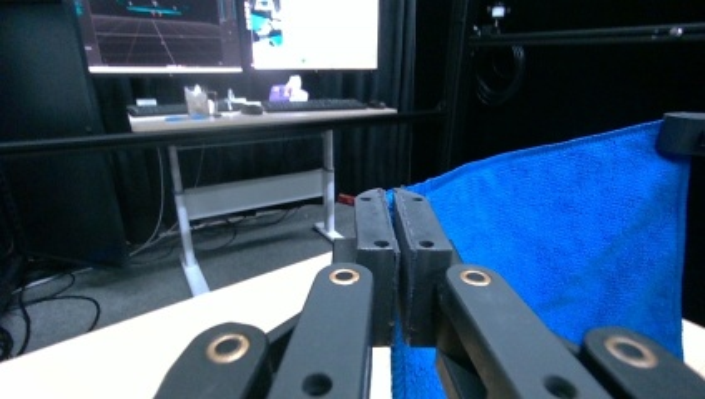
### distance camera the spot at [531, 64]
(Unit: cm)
About 129.5 centimetres.

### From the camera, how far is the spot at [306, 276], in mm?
It's about 554 millimetres away.

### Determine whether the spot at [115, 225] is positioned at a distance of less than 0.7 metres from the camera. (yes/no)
No.

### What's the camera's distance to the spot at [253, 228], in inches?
Its depth is about 82.7 inches.

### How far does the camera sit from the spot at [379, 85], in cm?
234.2 centimetres, roughly.

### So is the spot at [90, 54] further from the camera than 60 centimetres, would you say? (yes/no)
Yes.

